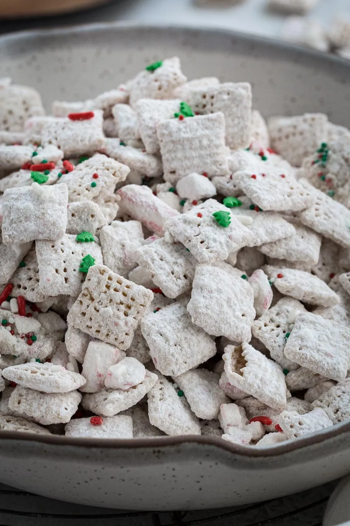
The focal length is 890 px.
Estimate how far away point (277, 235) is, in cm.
30.6
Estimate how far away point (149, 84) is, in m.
0.35
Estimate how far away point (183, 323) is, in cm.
28.6
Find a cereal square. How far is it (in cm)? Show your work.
Location: (109, 307)
Edge pixels: (85, 280), (133, 336)
Apparent size = √((133 − 85)² + (336 − 280)²) = 74 px
True size ≈ 2.3 cm
Distance from the camera = focal length × true size / apparent size = 890 × 2.3 / 74 = 27.7 cm
